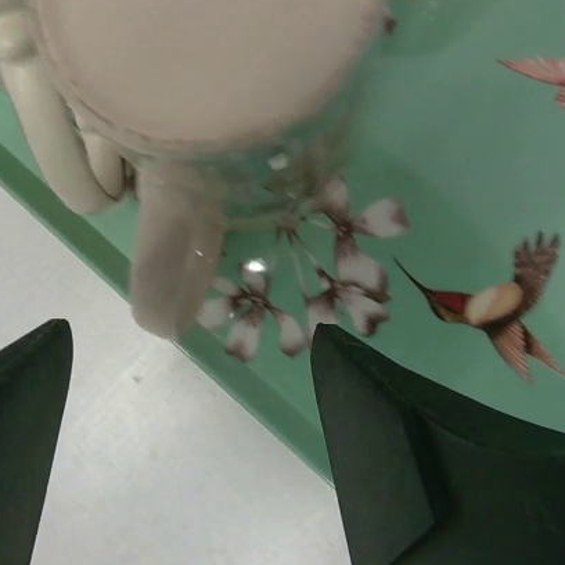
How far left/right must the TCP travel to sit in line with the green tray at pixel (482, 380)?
0.12 meters to the right
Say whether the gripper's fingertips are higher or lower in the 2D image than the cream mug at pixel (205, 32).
lower
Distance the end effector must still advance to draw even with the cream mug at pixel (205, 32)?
0.02 meters
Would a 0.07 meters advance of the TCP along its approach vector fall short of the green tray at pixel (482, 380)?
no
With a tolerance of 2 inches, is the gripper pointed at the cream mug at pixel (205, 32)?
no
